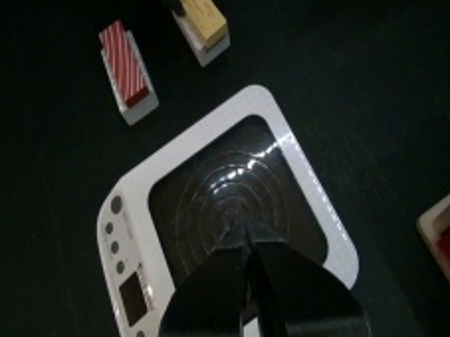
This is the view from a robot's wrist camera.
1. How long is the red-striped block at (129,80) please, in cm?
8.2 cm
